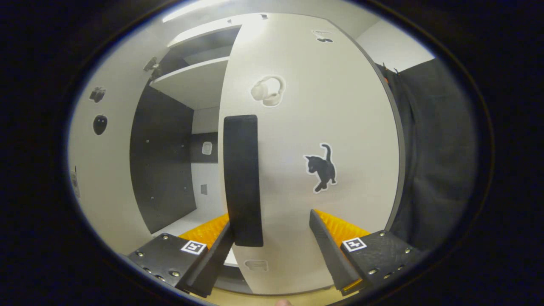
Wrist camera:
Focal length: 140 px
[INFO] breadth of the tall black handle (metres): 0.029
